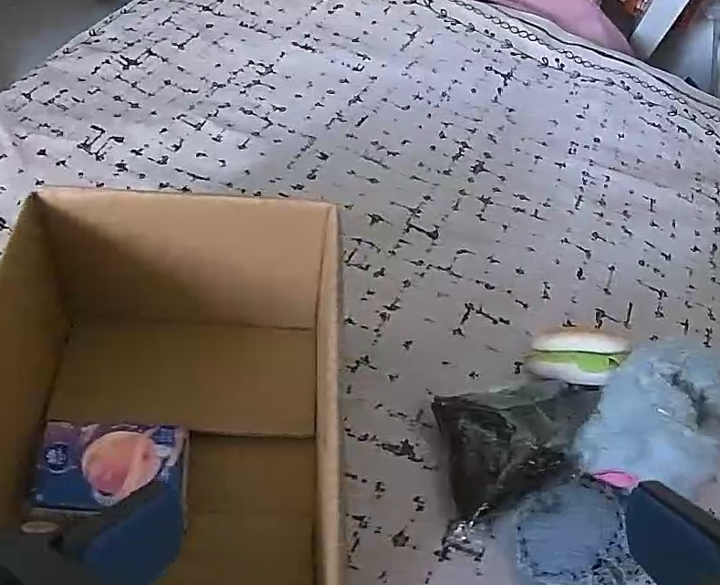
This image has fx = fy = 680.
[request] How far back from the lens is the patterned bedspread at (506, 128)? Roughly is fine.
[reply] 22 inches
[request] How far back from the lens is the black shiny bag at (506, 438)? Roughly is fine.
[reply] 12 inches
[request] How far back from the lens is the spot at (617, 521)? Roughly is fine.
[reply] 12 inches
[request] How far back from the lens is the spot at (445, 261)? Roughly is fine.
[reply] 17 inches
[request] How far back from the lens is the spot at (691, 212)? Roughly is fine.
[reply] 20 inches
